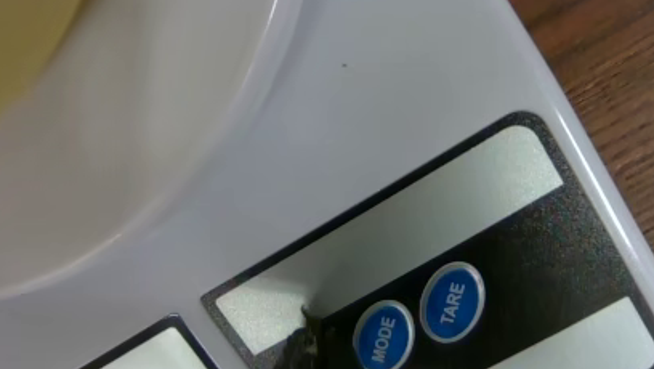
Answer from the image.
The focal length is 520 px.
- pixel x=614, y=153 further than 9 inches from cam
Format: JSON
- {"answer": false}
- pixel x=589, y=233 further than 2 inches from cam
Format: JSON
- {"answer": true}
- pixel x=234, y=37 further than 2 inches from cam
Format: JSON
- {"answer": true}
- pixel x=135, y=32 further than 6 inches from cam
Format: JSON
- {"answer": false}
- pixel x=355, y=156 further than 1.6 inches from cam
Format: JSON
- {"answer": true}
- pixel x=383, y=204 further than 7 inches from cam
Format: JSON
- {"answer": false}
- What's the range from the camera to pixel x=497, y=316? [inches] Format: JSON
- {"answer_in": 3.7}
